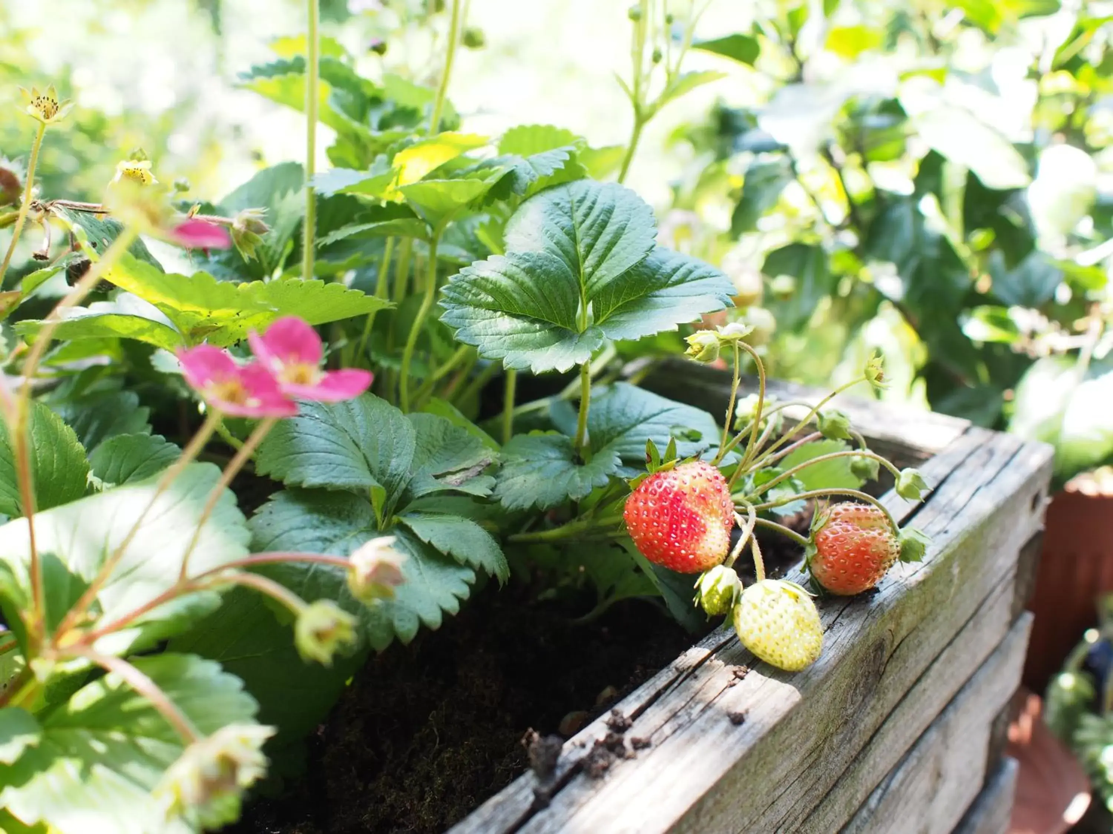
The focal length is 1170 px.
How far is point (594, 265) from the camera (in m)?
0.347
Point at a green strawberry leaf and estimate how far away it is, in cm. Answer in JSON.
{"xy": [577, 280], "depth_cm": 34.8}
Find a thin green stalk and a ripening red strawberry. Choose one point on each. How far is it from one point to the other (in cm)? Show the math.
Thin green stalk: pixel (419, 320), depth: about 37.4 cm
Ripening red strawberry: pixel (682, 517), depth: about 30.2 cm
Gap in the image plane: about 9.5 cm
Depth gap = 37.4 - 30.2 = 7.2 cm
Straight-line distance = sqrt(gap in the image plane^2 + depth gap^2) = sqrt(9.5^2 + 7.2^2) = 11.9 cm
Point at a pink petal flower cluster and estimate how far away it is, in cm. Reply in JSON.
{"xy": [269, 374], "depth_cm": 23.4}
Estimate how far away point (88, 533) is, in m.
0.266
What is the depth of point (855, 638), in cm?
32.0
